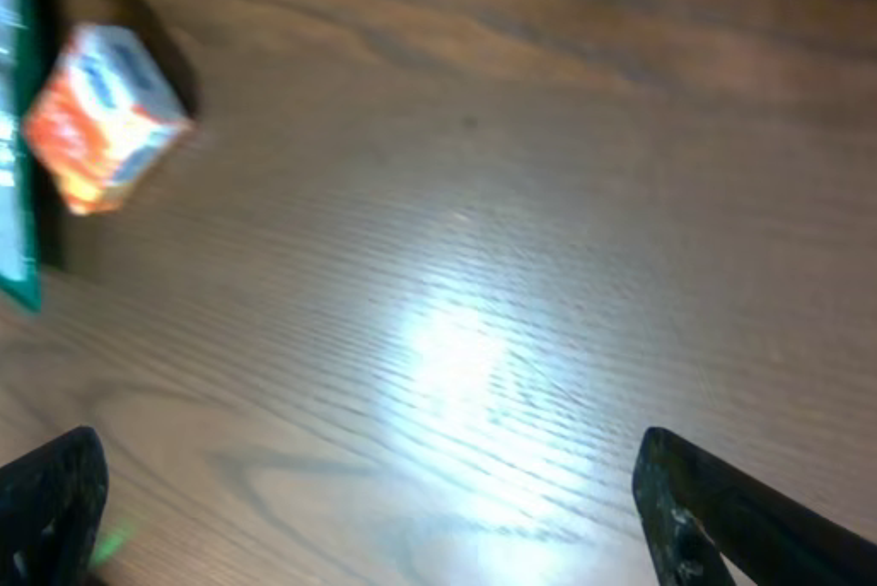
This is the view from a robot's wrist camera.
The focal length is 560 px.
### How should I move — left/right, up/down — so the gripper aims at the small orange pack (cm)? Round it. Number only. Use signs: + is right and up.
-11, 3

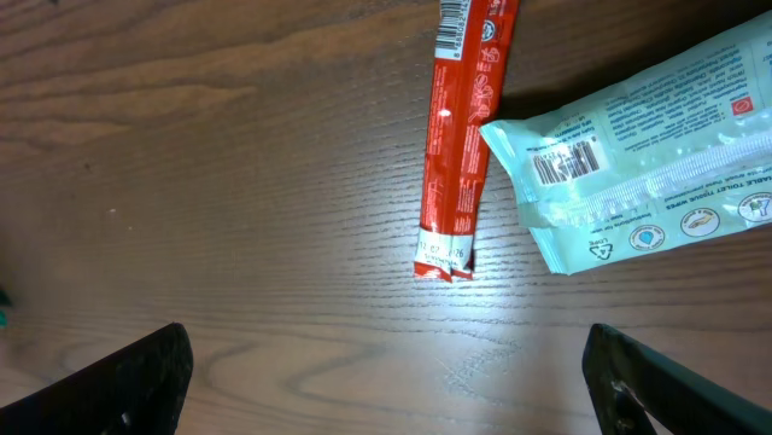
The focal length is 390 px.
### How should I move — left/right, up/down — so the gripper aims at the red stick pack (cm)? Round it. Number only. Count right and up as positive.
4, 8

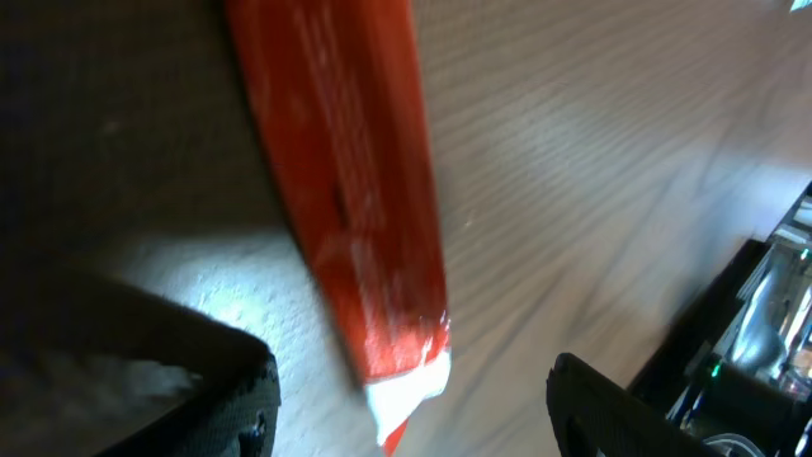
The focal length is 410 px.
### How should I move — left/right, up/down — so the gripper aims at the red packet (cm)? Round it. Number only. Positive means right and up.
-1, 7

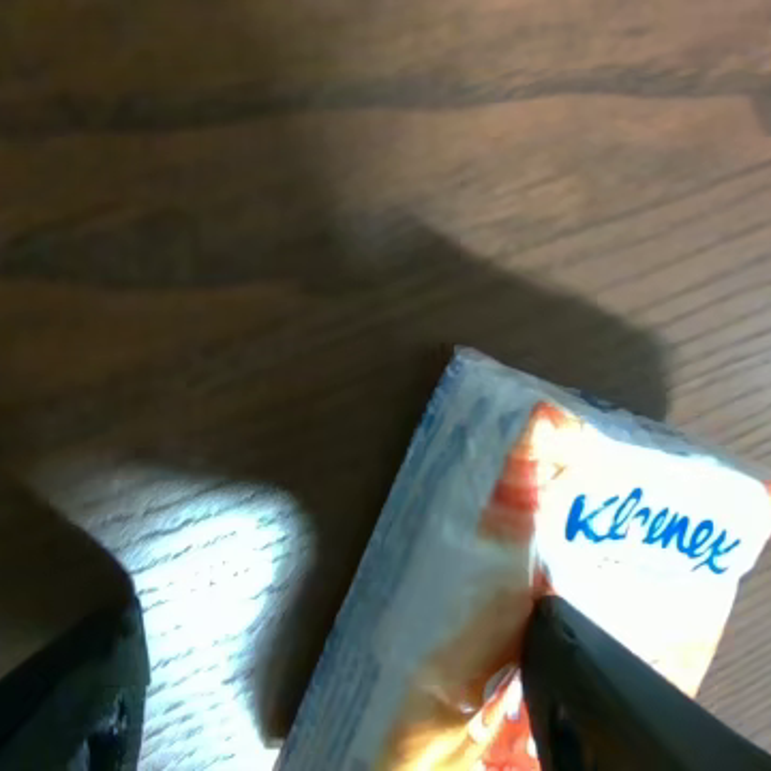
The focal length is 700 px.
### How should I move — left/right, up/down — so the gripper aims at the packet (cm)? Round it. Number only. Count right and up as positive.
3, 2

